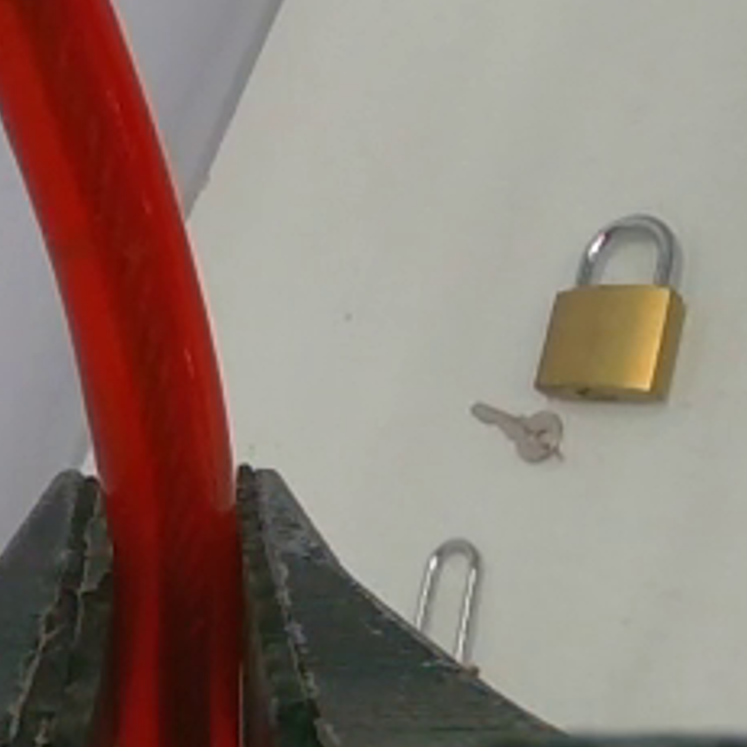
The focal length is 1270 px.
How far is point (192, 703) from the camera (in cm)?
11.8
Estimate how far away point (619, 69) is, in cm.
51.6
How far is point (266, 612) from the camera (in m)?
0.099
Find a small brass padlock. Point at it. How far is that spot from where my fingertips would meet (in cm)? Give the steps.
Where the fingertips would meet: at (186, 503), depth ≈ 14.9 cm
Small brass padlock: at (612, 344), depth ≈ 45.1 cm
Forward = object depth − fingertip depth = 45.1 − 14.9 = 30.2 cm
Right of the fingertips ≈ 15.2 cm
Down from the fingertips ≈ -2.0 cm
Distance = √(forward² + right² + down²) = √(30.2² + 15.2² + (-2.0)²) = 33.9 cm
